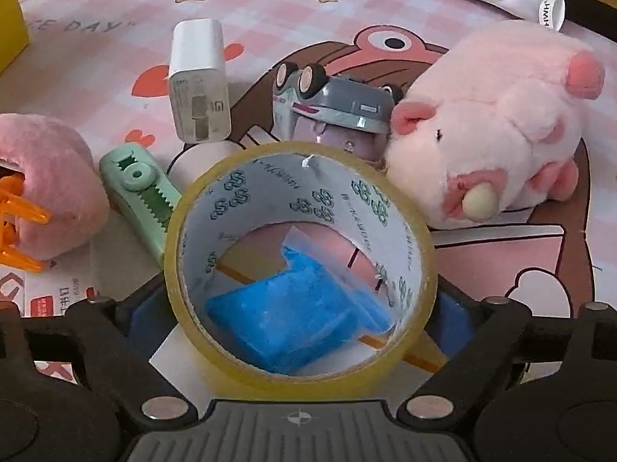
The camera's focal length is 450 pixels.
Measured from the camera, the farther of the pink plush pig @ (485,138) and the white charger is the white charger.
Straight-line distance, the yellow tape roll @ (277,181) to the pink plush pig @ (485,138): 0.08 m.
The width of the white charger is 0.03 m.
In camera coordinates, the yellow tape roll has a depth of 0.16 m.
Looking through the camera, the small toy car @ (317,105) is about 0.17 m away.
